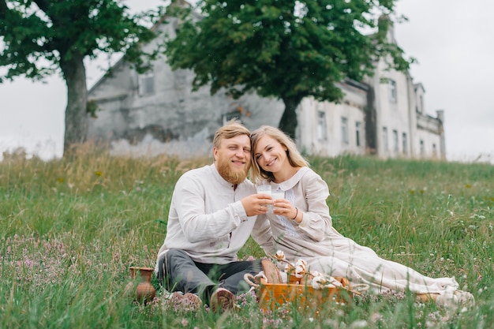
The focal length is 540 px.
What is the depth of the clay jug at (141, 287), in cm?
355.3
